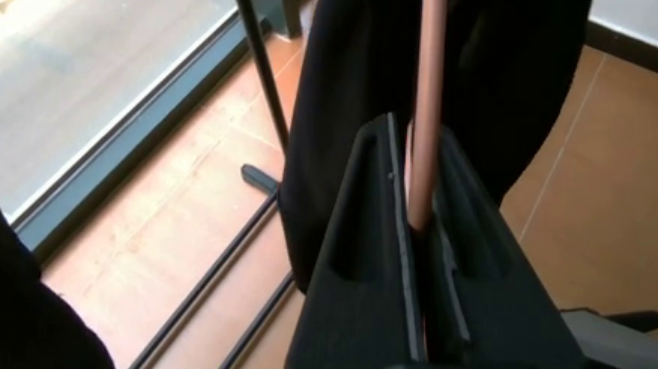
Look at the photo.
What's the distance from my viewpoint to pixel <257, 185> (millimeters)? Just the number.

1256

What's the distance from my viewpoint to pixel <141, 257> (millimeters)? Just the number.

1206

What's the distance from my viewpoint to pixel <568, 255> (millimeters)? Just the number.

1076

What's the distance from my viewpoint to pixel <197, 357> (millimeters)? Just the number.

1086

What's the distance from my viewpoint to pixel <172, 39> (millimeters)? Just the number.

1399

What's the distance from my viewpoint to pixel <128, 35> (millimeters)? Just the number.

1282

